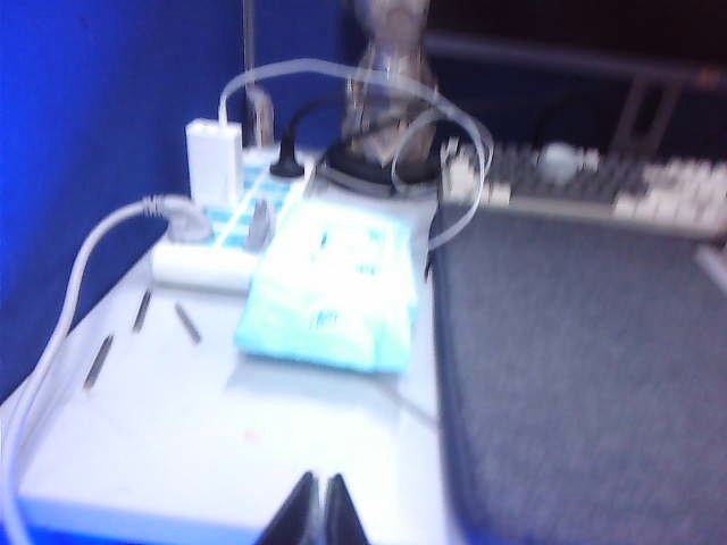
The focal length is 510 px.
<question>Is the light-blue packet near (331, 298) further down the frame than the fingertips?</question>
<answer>no</answer>
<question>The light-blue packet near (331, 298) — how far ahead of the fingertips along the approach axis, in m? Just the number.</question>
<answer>0.227</answer>
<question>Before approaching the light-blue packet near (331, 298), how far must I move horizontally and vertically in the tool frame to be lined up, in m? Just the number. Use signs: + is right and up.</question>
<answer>-0.021, -0.101</answer>
